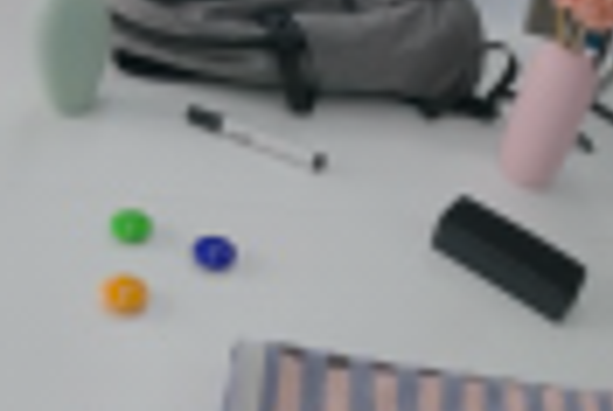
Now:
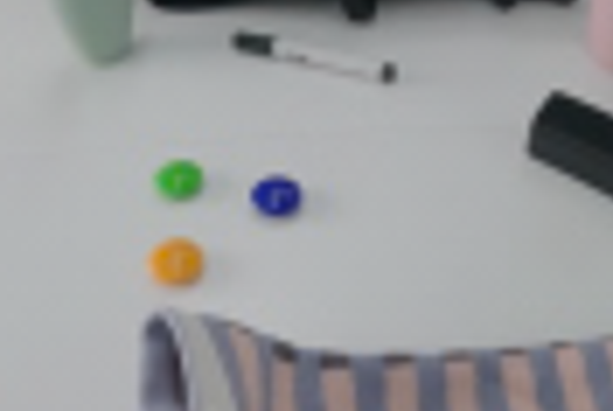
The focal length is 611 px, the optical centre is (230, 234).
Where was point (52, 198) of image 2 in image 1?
[16, 224]
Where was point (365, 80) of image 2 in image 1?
[298, 165]
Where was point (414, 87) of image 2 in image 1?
[340, 176]
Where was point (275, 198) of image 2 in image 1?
[213, 253]
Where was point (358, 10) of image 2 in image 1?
[300, 103]
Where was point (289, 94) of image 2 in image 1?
[231, 168]
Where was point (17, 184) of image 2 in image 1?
out of view
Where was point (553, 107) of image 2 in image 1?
[459, 209]
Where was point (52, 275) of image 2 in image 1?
[13, 289]
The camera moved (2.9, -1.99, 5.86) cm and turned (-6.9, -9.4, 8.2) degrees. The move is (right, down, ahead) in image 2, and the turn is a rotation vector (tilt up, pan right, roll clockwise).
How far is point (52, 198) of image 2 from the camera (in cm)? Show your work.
Same point in image 1: (16, 224)
Lens distortion: too large to triangulate
Estimated depth ≈ 40.1 cm
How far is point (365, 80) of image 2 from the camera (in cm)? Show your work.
Same point in image 1: (298, 165)
Lens distortion: too large to triangulate
Estimated depth ≈ 47.1 cm
